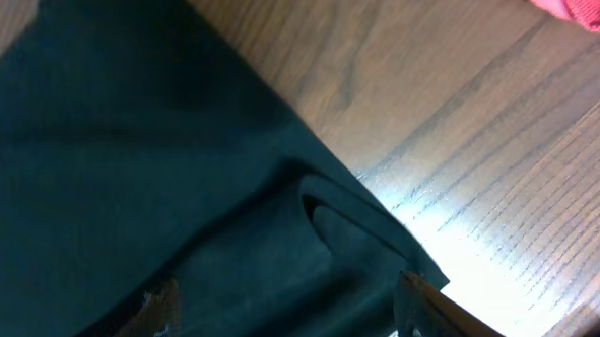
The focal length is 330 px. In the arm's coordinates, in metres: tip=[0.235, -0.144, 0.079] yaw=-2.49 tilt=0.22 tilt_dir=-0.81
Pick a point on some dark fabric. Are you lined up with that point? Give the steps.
Dark fabric: at (150, 175)
Where the gripper would land: (289, 205)
Gap right in the picture ≈ -0.078 m
Gap up in the picture ≈ 0.017 m
Picture right, in the arm's axes = (cos(yaw), sin(yaw)) = (cos(-2.49), sin(-2.49)) = (-0.795, -0.606)
Picture up, in the arm's axes = (-sin(yaw), cos(yaw)) = (0.606, -0.795)
Move = gap right · picture right + gap up · picture up = -0.078 · (-0.795, -0.606) + 0.017 · (0.606, -0.795) = (0.072, 0.034) m
Target = tip + move = (0.235, -0.144) + (0.072, 0.034) = (0.307, -0.110) m
Length of the move = √(0.072² + 0.034²) = 0.080 m
Lined up (within 0.02 m)? 0.080 ≥ 0.02, so no
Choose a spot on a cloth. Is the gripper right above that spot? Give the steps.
Cloth: at (597, 20)
Where the gripper would land: (289, 205)
Gap right in the picture ≈ 0.137 m
Gap up in the picture ≈ 0.092 m
Picture right, in the arm's axes = (cos(yaw), sin(yaw)) = (cos(-2.49), sin(-2.49)) = (-0.795, -0.606)
Picture up, in the arm's axes = (-sin(yaw), cos(yaw)) = (0.606, -0.795)
Move = gap right · picture right + gap up · picture up = 0.137 · (-0.795, -0.606) + 0.092 · (0.606, -0.795) = (-0.053, -0.156) m
Target = tip + move = (0.235, -0.144) + (-0.053, -0.156) = (0.182, -0.300) m
Length of the move = √((-0.053)² + (-0.156)²) = 0.165 m
Lined up (within 0.02 m)? 0.165 ≥ 0.02, so no
